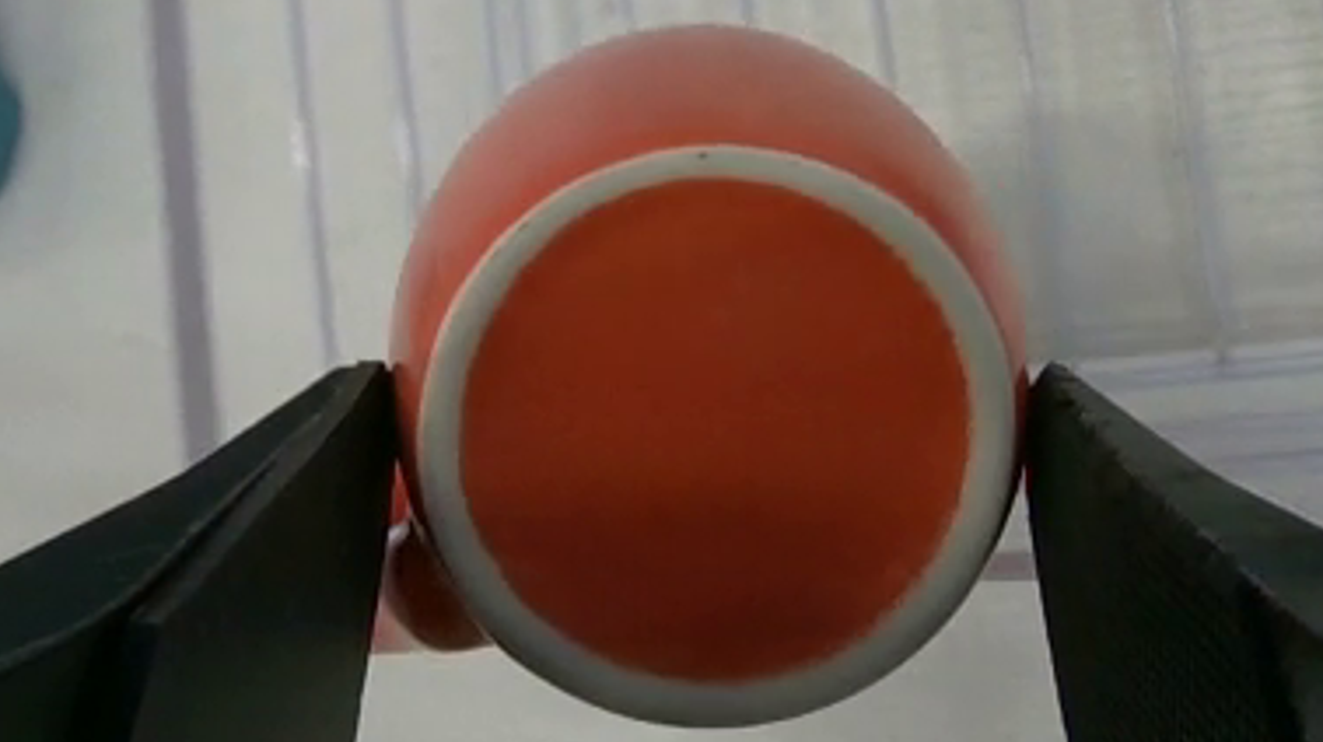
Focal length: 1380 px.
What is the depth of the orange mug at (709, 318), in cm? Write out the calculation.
Physical size ≈ 7.0 cm
Edges: (699, 723), (717, 30)
Size in the image = √((717 - 699)² + (723 - 30)²) = 693 px
Depth = focal length · physical size / size in the image = 1380 · 7.0 / 693 = 13.9 cm
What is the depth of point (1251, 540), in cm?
9.5
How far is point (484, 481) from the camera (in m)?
0.13
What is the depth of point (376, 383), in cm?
13.8
